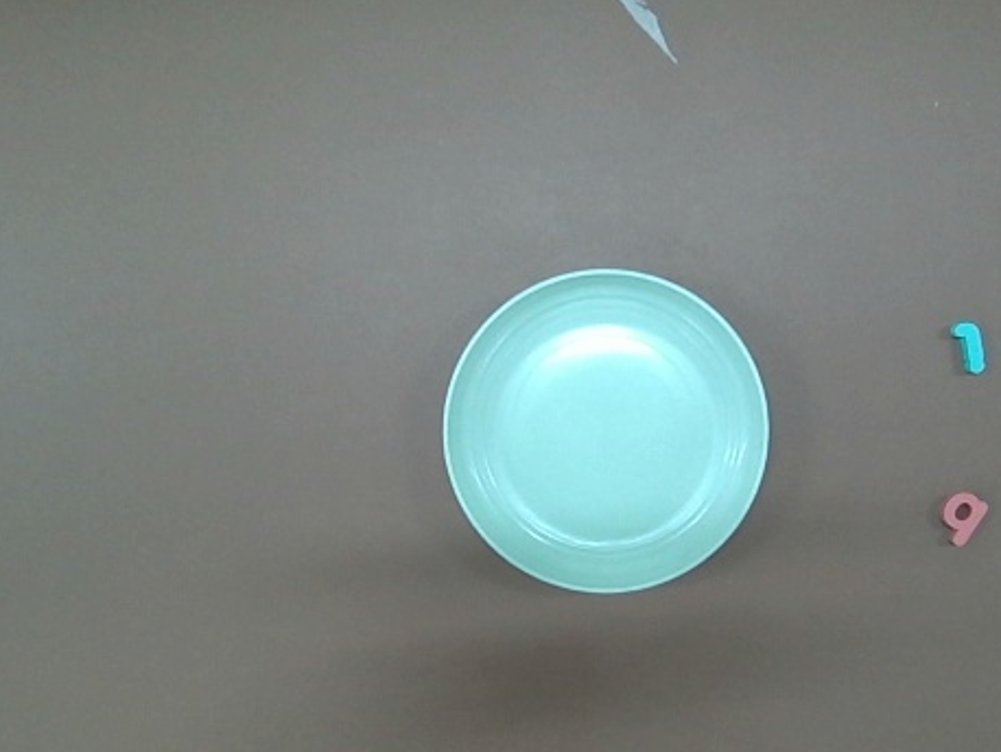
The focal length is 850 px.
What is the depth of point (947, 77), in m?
0.506
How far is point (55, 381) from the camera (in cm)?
53.9
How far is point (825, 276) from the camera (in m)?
0.525
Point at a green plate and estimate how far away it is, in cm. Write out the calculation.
Location: (606, 412)
Opposite edges: (444, 430), (768, 430)
Apparent span = 768 − 444 = 324 px
Real span ≈ 19.7 cm
Distance from the camera = focal length × real span ÷ apparent span = 850 × 19.7 ÷ 324 = 51.7 cm
